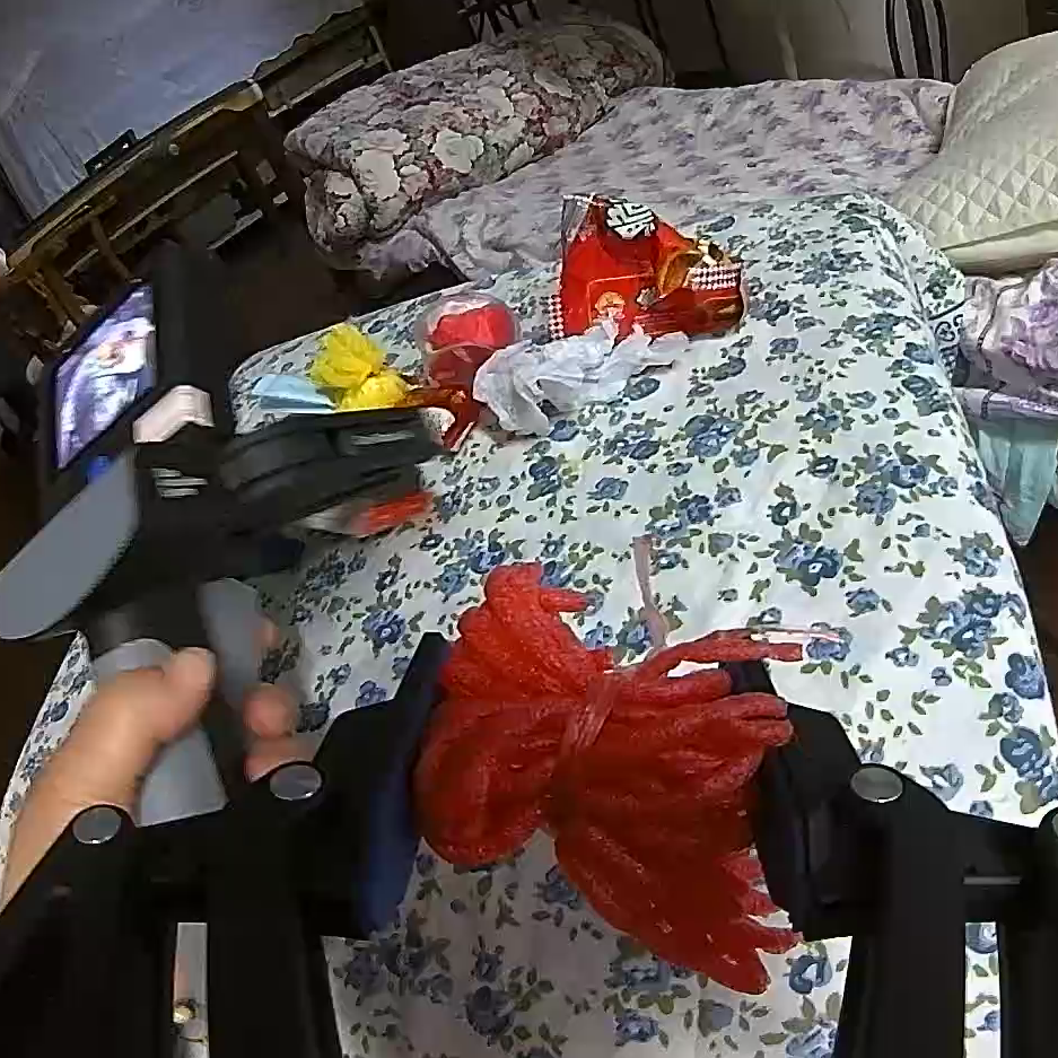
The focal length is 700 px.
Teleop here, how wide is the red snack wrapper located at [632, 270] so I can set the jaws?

approximately 6.2 cm

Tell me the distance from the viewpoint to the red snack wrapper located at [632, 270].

approximately 34.8 cm

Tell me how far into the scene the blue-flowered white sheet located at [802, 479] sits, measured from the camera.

approximately 25.2 cm

